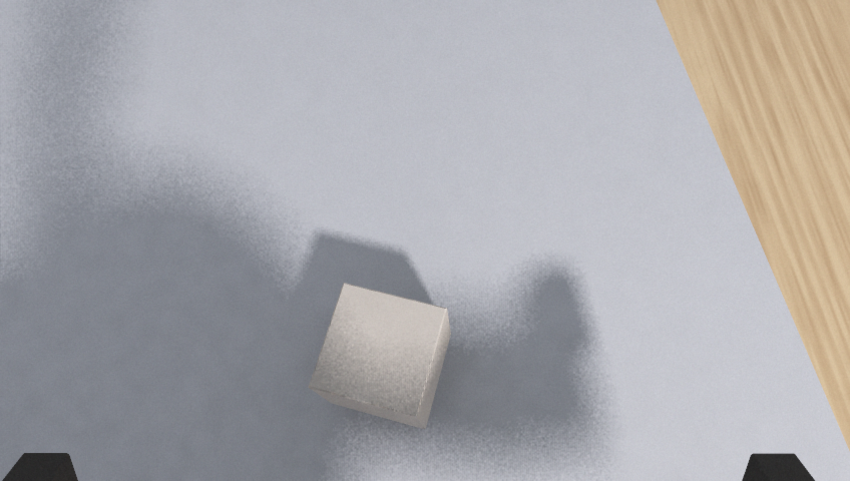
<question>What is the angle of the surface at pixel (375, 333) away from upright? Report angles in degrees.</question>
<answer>90</answer>
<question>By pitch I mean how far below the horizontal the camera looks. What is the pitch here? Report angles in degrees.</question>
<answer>68</answer>
